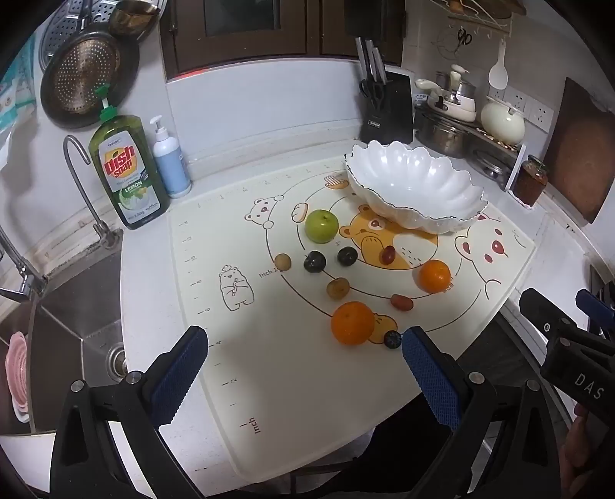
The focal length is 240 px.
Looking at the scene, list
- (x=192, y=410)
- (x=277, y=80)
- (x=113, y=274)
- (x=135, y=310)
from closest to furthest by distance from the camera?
(x=192, y=410) → (x=135, y=310) → (x=113, y=274) → (x=277, y=80)

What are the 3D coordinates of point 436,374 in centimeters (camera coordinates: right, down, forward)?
(4.8, 4.1, 6.8)

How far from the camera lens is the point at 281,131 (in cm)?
54.4

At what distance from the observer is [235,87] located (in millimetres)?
405

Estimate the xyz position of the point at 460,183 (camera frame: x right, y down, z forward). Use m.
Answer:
(0.337, -0.167, 0.411)

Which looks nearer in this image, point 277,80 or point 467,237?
point 467,237

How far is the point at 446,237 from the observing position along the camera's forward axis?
1.204ft

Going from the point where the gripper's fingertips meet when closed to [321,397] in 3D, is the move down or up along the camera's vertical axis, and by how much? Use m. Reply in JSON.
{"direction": "down", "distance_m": 0.106}

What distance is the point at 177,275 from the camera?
318 millimetres

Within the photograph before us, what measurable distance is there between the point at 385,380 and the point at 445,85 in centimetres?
81.4

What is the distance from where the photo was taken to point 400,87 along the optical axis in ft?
1.537

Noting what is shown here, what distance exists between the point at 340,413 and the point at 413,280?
0.666ft

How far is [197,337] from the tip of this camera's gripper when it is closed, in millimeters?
60

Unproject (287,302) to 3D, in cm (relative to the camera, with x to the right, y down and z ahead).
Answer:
(-2.1, 5.2, 29.0)

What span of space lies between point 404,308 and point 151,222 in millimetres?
477

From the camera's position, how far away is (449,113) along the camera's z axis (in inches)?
20.68

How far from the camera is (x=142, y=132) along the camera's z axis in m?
0.303

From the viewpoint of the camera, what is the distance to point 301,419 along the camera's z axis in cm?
19.9

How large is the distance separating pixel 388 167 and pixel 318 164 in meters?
0.162

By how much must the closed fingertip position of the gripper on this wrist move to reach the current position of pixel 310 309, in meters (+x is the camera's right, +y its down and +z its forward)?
(0.007, 0.024, 0.154)

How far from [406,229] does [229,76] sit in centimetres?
48.6

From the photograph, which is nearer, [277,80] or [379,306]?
[379,306]

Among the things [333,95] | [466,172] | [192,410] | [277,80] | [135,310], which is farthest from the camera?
[333,95]

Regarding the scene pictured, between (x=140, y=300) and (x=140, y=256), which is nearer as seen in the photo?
(x=140, y=300)

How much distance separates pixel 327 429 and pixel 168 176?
1.657ft

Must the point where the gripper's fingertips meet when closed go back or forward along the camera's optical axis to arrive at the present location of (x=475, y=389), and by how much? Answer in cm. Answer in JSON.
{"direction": "back", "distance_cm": 7.7}

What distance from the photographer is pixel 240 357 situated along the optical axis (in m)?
0.244
